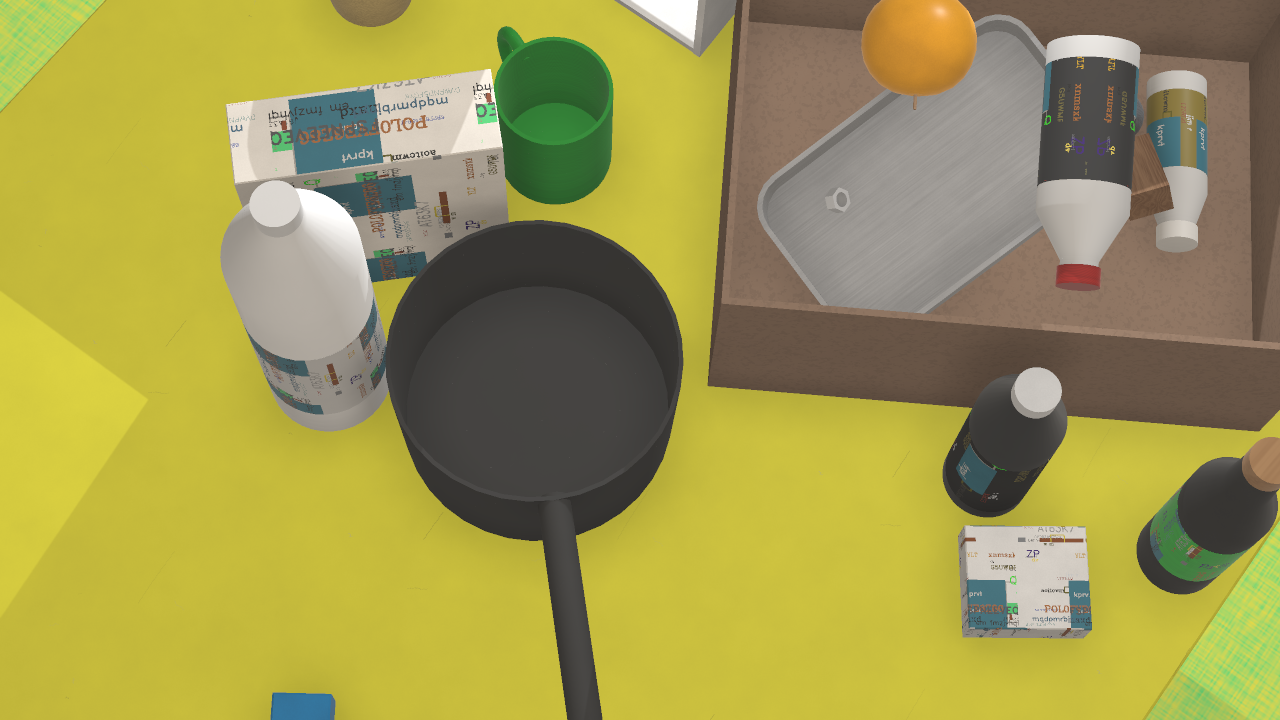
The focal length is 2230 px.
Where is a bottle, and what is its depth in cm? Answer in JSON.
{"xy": [1179, 152], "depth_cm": 163.1}
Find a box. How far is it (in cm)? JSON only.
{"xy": [384, 160], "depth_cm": 144.2}
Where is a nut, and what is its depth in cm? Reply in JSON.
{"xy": [841, 197], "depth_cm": 162.0}
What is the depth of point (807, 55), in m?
1.698
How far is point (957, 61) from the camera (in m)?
1.516
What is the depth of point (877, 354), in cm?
152.0
